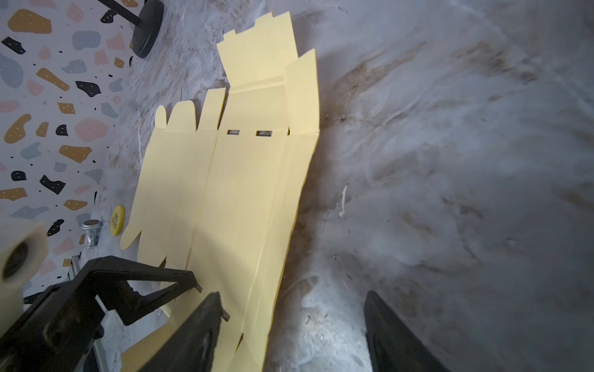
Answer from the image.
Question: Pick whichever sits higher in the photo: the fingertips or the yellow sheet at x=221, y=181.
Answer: In the photo, the yellow sheet at x=221, y=181 appears higher than the fingertips.

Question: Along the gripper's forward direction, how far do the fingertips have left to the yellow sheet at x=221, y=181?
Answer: 12.1 cm from the fingertips.

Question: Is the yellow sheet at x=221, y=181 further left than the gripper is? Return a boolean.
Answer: true

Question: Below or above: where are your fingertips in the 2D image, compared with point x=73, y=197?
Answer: In the 2D image, the fingertips are below point x=73, y=197.

